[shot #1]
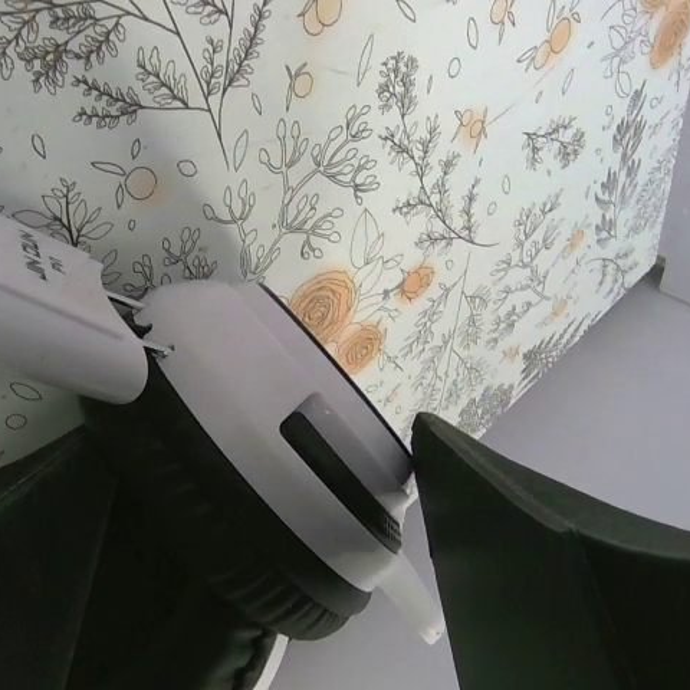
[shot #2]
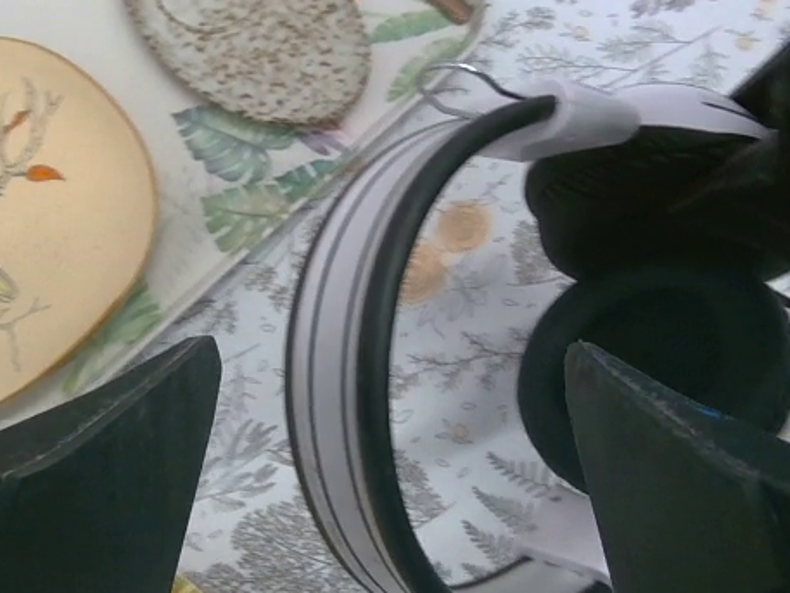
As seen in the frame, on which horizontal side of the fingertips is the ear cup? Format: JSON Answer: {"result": "right"}
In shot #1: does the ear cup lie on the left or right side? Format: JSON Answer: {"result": "left"}
